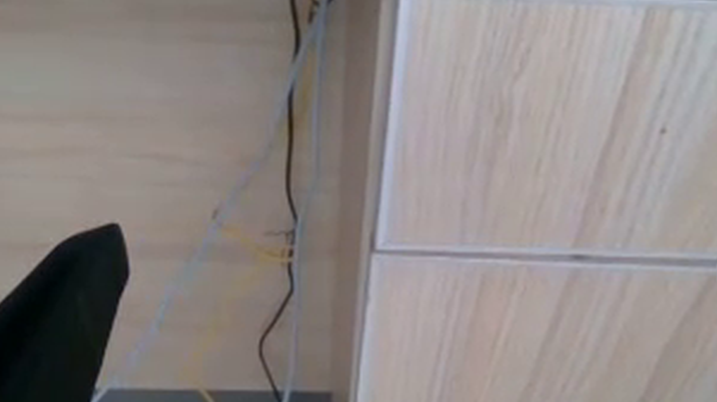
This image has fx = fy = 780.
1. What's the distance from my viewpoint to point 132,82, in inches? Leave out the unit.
35.1
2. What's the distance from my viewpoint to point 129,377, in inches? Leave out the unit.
48.6
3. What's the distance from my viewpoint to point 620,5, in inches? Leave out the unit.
11.0
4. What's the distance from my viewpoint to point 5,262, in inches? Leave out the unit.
42.3
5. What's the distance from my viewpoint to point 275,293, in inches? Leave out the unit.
43.4
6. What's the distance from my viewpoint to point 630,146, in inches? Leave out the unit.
12.6
